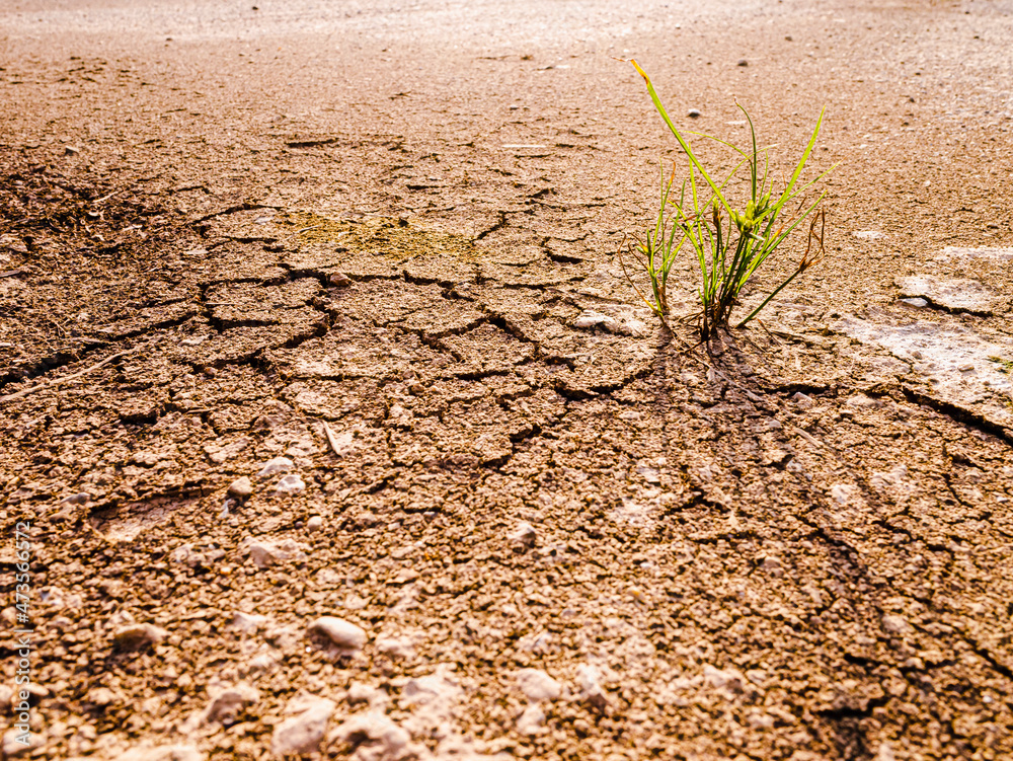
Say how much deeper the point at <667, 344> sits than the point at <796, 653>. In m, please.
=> 0.135 m
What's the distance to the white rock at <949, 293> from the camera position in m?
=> 0.489 m
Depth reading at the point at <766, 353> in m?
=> 0.451 m
